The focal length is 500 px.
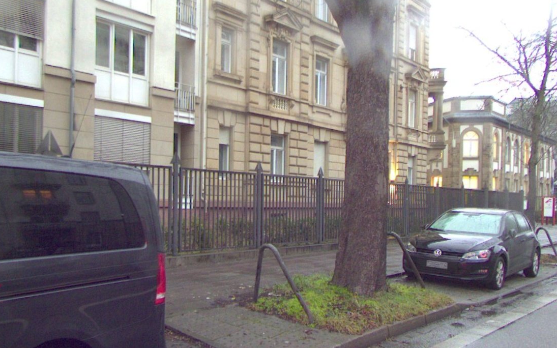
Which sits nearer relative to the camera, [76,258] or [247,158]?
[76,258]

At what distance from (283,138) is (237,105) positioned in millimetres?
3441

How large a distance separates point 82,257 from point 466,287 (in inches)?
314

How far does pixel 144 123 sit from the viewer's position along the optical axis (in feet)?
54.1

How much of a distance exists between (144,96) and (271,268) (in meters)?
9.06

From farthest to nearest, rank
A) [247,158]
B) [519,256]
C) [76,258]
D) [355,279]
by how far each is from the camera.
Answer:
[247,158] > [519,256] > [355,279] > [76,258]

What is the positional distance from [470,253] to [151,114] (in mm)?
10998

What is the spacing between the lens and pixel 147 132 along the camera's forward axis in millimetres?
16577

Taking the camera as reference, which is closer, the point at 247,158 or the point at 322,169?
the point at 322,169

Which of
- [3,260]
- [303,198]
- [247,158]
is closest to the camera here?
[3,260]

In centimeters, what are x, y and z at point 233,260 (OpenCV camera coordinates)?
(-99, 179, 1082)

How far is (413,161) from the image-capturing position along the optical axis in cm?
3166

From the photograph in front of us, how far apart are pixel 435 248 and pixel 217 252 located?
4330 millimetres

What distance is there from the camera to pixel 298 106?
2273 cm

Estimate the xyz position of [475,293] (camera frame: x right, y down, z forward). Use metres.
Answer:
(3.33, 1.97, 8.93)

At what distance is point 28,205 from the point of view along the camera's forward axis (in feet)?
9.41

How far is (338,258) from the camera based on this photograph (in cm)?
746

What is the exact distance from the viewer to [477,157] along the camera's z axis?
42.2 metres

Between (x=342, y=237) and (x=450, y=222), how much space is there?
5176 millimetres

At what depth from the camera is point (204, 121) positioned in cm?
1848

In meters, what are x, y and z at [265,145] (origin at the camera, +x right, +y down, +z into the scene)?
(-0.56, -1.11, 20.83)

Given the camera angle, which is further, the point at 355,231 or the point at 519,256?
the point at 519,256

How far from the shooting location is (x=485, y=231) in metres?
10.3
